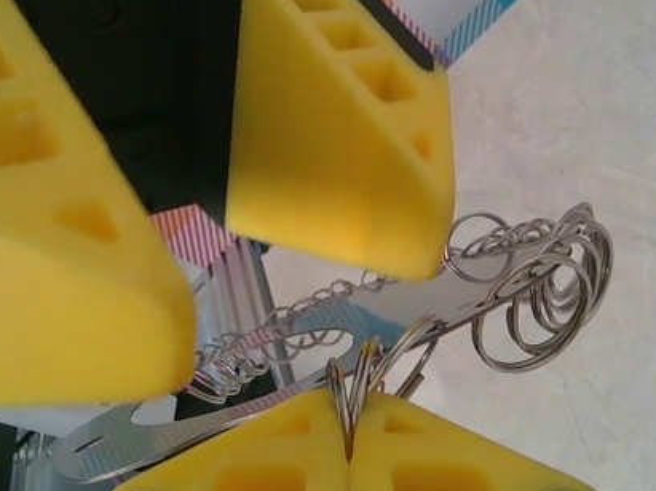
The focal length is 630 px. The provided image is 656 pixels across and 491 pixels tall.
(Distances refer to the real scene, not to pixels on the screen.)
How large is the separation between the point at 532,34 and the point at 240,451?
0.635m

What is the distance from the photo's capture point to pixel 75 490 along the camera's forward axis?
87.6 cm

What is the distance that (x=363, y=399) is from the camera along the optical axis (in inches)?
3.49

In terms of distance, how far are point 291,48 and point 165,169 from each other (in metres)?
0.052

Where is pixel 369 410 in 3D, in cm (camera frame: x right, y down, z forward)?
(0.6, 2.2, 8.6)

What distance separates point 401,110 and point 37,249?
6.0 cm

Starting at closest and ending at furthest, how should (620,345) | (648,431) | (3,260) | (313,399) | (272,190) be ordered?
(3,260), (313,399), (272,190), (648,431), (620,345)

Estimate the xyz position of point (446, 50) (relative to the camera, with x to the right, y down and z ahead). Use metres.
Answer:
(0.146, -0.241, 0.752)

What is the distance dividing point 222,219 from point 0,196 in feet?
0.269

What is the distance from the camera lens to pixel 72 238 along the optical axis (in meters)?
0.063

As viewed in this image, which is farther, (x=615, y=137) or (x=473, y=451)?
(x=615, y=137)

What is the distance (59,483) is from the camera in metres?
0.906

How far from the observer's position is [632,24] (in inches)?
21.19

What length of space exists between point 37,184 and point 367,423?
4.9 centimetres

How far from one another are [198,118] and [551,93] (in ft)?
1.662

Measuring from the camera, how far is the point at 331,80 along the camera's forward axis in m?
0.102

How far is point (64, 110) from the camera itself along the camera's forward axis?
0.241ft

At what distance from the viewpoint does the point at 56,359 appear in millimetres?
68

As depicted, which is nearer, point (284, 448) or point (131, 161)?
point (284, 448)

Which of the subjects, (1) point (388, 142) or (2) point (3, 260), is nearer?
(2) point (3, 260)

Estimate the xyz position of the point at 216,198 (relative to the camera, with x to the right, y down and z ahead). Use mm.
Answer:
(-25, -11, 144)

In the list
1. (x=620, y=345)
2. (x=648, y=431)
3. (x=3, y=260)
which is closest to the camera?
(x=3, y=260)

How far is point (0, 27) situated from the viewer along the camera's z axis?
7.8cm
